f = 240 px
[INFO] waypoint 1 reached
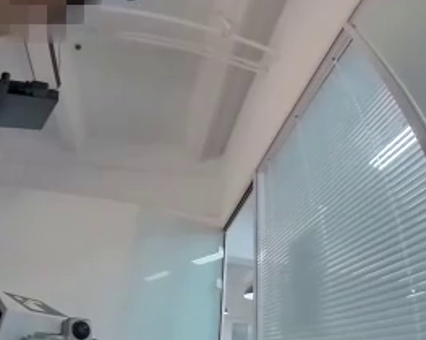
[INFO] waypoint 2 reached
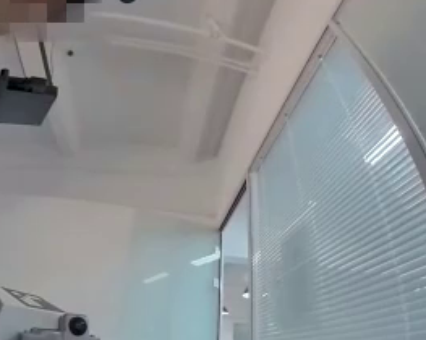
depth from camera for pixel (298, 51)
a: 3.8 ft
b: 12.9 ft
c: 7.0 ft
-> a
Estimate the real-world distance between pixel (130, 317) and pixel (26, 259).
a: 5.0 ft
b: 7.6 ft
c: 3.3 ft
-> c
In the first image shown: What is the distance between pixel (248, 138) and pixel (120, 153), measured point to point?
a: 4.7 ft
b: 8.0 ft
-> a
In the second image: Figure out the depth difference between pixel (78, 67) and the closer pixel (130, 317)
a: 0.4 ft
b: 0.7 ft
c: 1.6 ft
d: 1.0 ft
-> c
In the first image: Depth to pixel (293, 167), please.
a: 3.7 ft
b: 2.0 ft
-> a
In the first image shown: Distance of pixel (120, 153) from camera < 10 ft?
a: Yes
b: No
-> a
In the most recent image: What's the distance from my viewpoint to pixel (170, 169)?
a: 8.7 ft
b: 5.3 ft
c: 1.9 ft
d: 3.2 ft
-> a
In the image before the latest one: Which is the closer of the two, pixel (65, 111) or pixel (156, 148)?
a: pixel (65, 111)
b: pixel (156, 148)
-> a
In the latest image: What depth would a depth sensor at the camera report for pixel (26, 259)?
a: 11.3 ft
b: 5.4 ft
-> b
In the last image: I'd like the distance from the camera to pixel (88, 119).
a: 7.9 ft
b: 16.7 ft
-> a
